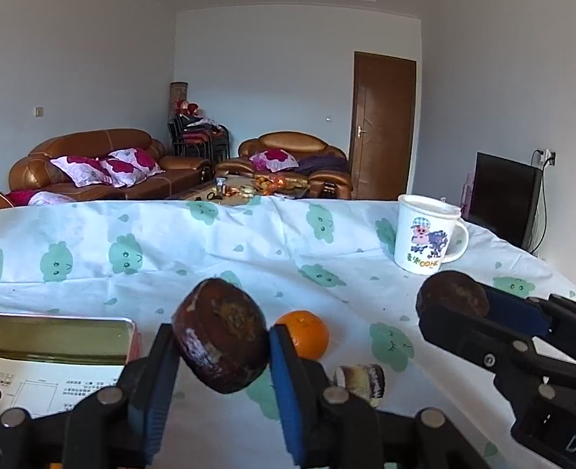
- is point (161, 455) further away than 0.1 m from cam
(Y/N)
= Y.
